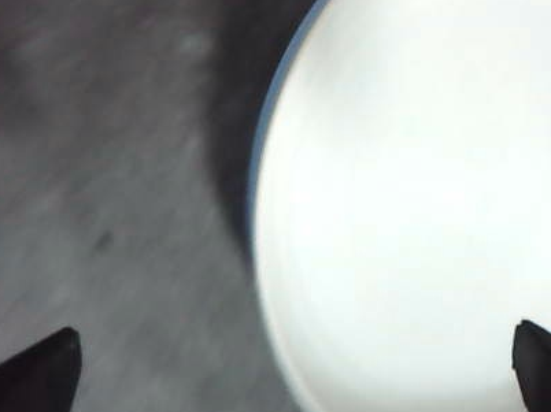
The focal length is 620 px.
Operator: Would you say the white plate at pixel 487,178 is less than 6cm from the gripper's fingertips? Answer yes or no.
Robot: no
